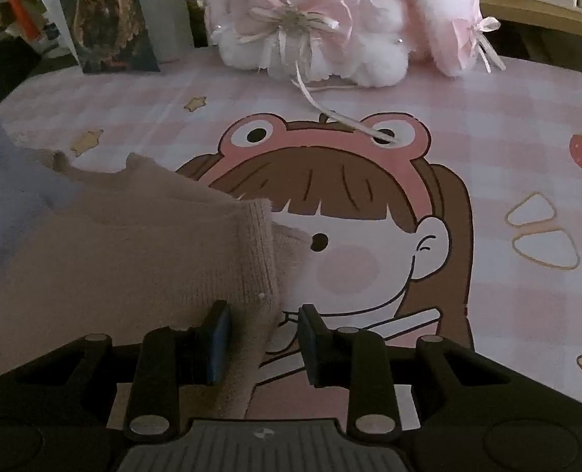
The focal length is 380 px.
how far away is the beige garment at (x=130, y=269) from the camera in this shot
a) 24 centimeters b) 17 centimeters
b) 17 centimeters
Camera distance of the printed cartoon girl at (x=356, y=239)?
a) 19 centimeters b) 11 centimeters
a) 19 centimeters
Report the depth value at the pink checked mat at (x=531, y=126).
a) 21 centimeters b) 10 centimeters
a) 21 centimeters
Pixel (x=472, y=297) vs pixel (x=383, y=207), which is nearer the lens?
a) pixel (x=383, y=207) b) pixel (x=472, y=297)
b) pixel (x=472, y=297)
how much behind pixel (x=489, y=232) is pixel (x=41, y=62)
a) 35 centimeters b) 63 centimeters
a) 35 centimeters
Can you measure the pink checked mat at (x=531, y=126) to the printed cartoon girl at (x=356, y=239)?
a) 7 centimeters b) 2 centimeters c) 4 centimeters d) 15 centimeters
d) 15 centimeters
